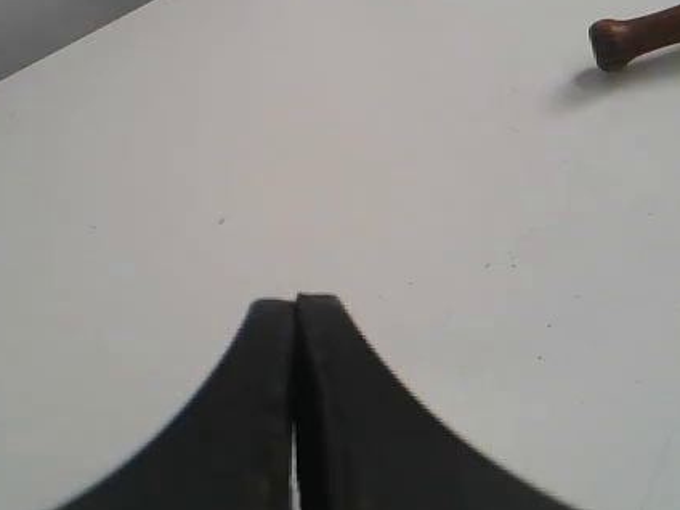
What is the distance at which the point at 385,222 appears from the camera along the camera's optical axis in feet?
1.170

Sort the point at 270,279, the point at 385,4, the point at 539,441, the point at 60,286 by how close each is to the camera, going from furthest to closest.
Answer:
the point at 385,4, the point at 60,286, the point at 270,279, the point at 539,441

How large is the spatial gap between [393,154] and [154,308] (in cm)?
13.7

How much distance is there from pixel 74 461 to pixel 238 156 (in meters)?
0.179

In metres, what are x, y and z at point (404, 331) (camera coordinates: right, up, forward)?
(0.025, -0.029, 0.314)

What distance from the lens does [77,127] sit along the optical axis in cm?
51.9

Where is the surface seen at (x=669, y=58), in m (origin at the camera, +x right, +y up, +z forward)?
(0.145, 0.087, 0.356)

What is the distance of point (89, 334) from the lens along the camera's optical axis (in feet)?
1.265

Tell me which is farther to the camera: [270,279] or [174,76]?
[174,76]

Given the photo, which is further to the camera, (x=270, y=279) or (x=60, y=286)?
(x=60, y=286)

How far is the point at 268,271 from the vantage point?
1.200 ft

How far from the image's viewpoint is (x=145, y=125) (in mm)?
491

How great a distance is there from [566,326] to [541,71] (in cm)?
14.7

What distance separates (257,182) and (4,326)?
154 mm

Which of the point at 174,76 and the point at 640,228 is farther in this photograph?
the point at 174,76

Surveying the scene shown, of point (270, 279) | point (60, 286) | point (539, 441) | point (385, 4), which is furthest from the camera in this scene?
point (385, 4)

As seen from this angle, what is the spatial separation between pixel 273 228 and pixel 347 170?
0.153ft

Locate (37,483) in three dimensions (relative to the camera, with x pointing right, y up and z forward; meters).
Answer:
(-0.127, -0.096, 0.338)

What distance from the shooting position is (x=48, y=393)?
370 mm

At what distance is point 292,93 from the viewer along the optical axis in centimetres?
45.6

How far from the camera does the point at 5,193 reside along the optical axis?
0.500 m

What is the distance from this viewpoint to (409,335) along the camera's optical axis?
12.29 inches

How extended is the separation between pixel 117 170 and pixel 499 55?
231mm
